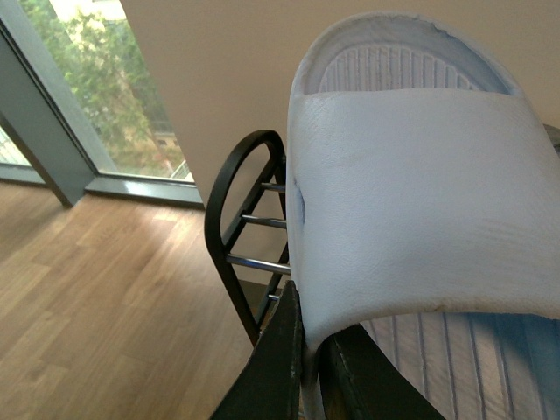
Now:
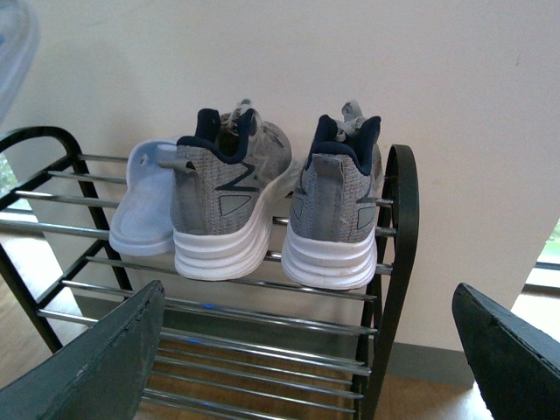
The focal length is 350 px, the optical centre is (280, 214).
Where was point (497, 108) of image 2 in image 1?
out of view
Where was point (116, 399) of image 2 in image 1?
on the gripper
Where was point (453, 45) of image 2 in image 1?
out of view
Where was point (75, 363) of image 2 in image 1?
on the gripper
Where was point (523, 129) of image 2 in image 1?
out of view
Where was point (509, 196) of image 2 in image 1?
out of view
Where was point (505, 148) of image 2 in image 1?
out of view
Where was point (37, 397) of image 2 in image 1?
on the gripper
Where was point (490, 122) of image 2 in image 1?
out of view
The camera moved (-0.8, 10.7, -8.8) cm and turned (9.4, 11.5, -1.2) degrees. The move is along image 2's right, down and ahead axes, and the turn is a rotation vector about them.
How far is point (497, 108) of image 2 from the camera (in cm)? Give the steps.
In image 1: out of view, so can't triangulate
Depth by eye ≈ 46.1 cm
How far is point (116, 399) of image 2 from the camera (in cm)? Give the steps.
In image 1: it moves with the camera, so can't triangulate
Depth by eye ≈ 7.6 cm
